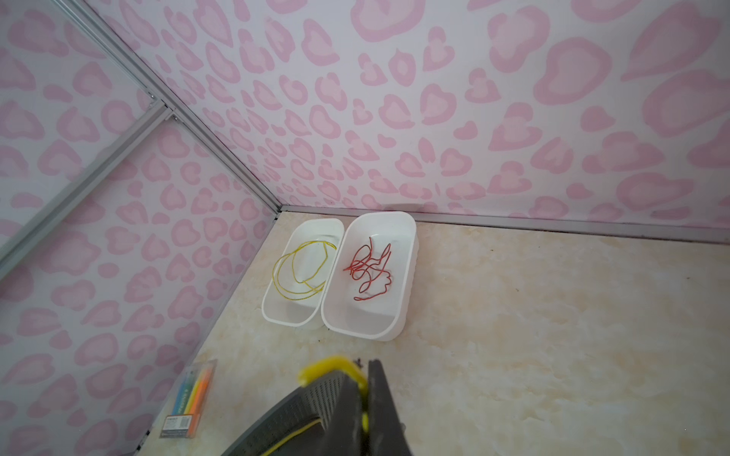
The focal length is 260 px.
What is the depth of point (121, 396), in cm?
62.7
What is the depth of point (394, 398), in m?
0.414
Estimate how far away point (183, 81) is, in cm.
58.6
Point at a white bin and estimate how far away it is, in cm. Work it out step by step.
Location: (373, 319)
Endpoints: (359, 336), (382, 212)
Apparent size = √((382 − 359)² + (336 − 212)²) = 126 px
Physical size ≈ 24.5 cm
Distance from the camera = focal length × physical size ÷ apparent size = 260 × 24.5 ÷ 126 = 50.6 cm
